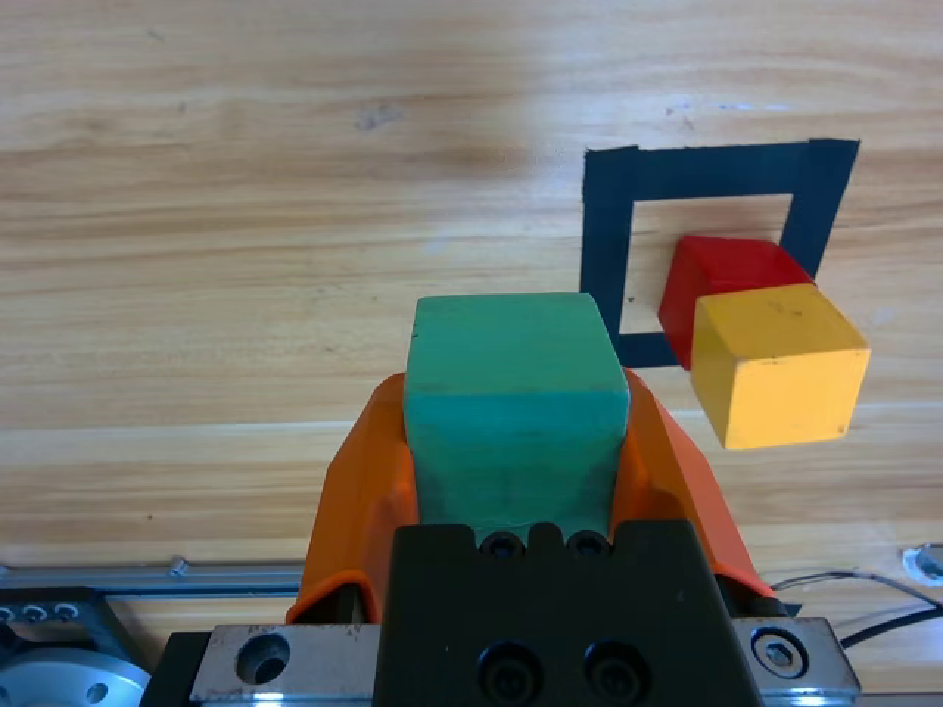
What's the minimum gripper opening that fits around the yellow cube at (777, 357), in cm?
Somewhere near 5.6 cm.

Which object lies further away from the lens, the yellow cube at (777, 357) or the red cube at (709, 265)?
The red cube is deeper.

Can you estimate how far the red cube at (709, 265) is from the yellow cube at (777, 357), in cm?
About 5.4 cm, straight-line.

